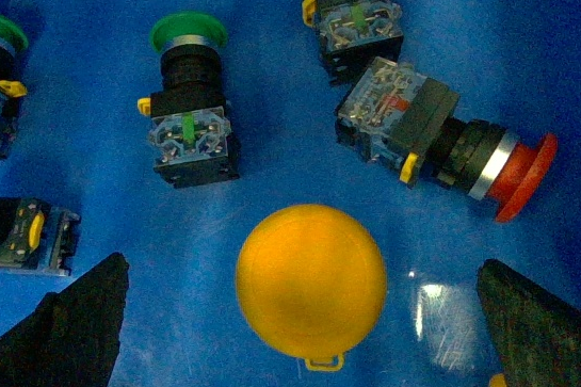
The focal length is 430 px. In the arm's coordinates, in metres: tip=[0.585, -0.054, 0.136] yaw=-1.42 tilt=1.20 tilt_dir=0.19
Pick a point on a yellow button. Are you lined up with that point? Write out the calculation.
Yellow button: pixel (310, 279)
Going straight down, the gripper lands at: (297, 264)
Gap right in the picture ~ 0.004 m
Gap up in the picture ~ -0.003 m
Picture right, in the arm's axes = (cos(yaw), sin(yaw)) = (cos(-1.42), sin(-1.42)) = (0.150, -0.989)
Picture up, in the arm's axes = (-sin(yaw), cos(yaw)) = (0.989, 0.150)
Move = gap right * picture right + gap up * picture up = 0.004 * (0.150, -0.989) + (-0.003) * (0.989, 0.150) = (-0.002, -0.004) m
New position = tip + move = (0.585, -0.054) + (-0.002, -0.004) = (0.583, -0.058) m
Length of the move = sqrt((-0.002)**2 + (-0.004)**2) = 0.004 m
Lined up (within 0.02 m)? 0.004 < 0.02, so yes
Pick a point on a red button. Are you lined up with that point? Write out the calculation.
Red button: pixel (472, 154)
Going straight down, the gripper lands at: (297, 264)
Gap right in the picture ~ 0.067 m
Gap up in the picture ~ 0.057 m
Picture right, in the arm's axes = (cos(yaw), sin(yaw)) = (cos(-1.42), sin(-1.42)) = (0.150, -0.989)
Picture up, in the arm's axes = (-sin(yaw), cos(yaw)) = (0.989, 0.150)
Move = gap right * picture right + gap up * picture up = 0.067 * (0.150, -0.989) + 0.057 * (0.989, 0.150) = (0.066, -0.058) m
New position = tip + move = (0.585, -0.054) + (0.066, -0.058) = (0.651, -0.112) m
Length of the move = sqrt(0.066**2 + (-0.058)**2) = 0.088 m
Lined up (within 0.02 m)? 0.088 >= 0.02, so no
